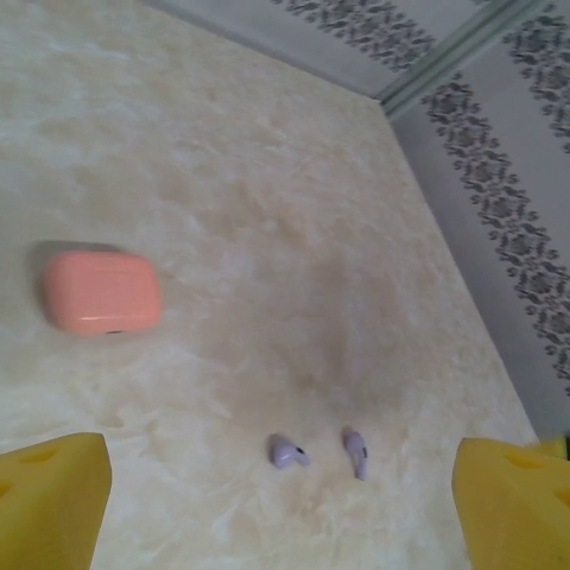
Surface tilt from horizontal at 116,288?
3°
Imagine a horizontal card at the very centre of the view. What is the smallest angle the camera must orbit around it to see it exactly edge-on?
38°
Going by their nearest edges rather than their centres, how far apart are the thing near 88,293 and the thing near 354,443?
17.1 cm
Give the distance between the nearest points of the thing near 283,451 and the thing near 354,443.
4.6 cm
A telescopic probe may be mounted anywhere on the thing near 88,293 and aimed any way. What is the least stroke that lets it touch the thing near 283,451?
10.7 cm
